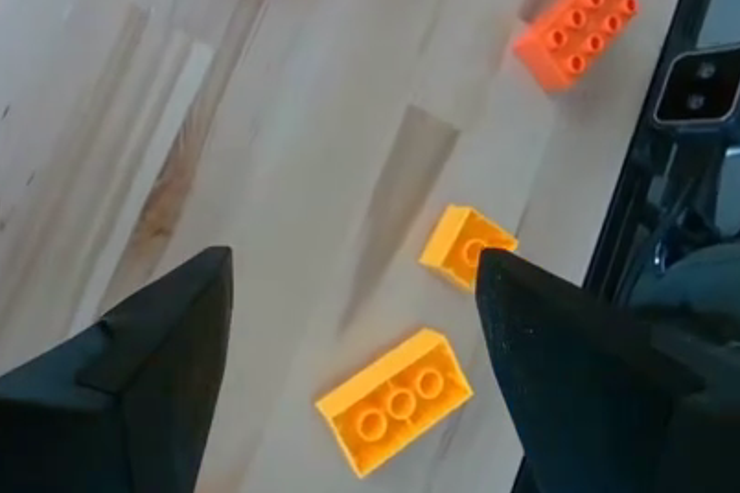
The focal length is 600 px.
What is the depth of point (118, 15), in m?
0.25
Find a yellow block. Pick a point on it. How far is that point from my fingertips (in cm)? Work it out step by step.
Where the fingertips would meet: pixel (366, 278), depth ≈ 11.0 cm
Yellow block: pixel (398, 398), depth ≈ 26.5 cm
Forward = object depth - fingertip depth = 26.5 - 11.0 = 15.5 cm
Right of the fingertips ≈ 2.9 cm
Down from the fingertips ≈ 8.1 cm
Distance = √(forward² + right² + down²) = √(15.5² + 2.9² + 8.1²) = 17.7 cm
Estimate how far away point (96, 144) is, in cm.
24.8
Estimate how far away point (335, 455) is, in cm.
27.9
